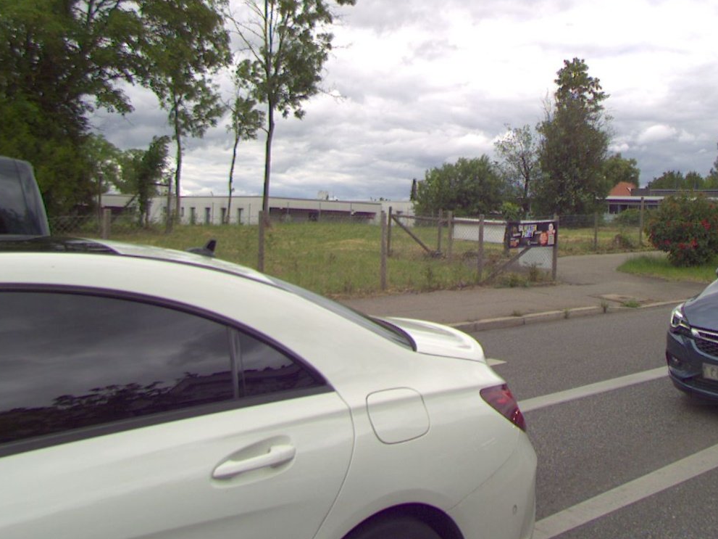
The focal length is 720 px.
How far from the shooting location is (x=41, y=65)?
25.4 metres

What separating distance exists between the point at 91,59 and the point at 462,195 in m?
34.4

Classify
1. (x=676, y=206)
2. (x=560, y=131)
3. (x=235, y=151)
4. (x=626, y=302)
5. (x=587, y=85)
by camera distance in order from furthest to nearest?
(x=587, y=85), (x=560, y=131), (x=235, y=151), (x=676, y=206), (x=626, y=302)

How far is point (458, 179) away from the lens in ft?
182

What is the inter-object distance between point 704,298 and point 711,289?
236 mm

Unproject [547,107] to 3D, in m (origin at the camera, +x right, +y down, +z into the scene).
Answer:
(16.04, -13.26, 59.36)

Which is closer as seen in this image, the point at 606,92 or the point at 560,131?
the point at 560,131

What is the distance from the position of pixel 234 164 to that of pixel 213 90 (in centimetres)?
475

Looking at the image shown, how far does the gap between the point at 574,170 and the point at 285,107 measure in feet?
107

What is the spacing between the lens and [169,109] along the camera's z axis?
3875 centimetres

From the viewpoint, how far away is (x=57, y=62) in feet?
83.6

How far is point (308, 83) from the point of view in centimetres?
3127

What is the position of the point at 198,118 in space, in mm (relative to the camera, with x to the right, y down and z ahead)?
(-8644, -7878, 39192)

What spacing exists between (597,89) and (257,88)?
39.7 metres

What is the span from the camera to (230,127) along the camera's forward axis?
40.8 metres

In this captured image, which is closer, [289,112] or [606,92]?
[289,112]

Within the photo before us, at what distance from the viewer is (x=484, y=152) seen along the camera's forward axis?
56.5 meters

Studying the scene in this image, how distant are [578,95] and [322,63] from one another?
38302mm

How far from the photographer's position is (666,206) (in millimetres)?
17882

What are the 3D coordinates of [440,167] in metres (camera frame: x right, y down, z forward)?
(6.55, -7.78, 56.57)

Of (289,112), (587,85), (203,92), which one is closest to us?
(289,112)

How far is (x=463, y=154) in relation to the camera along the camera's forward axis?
55.4 m

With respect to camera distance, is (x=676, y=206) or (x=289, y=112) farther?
(x=289, y=112)
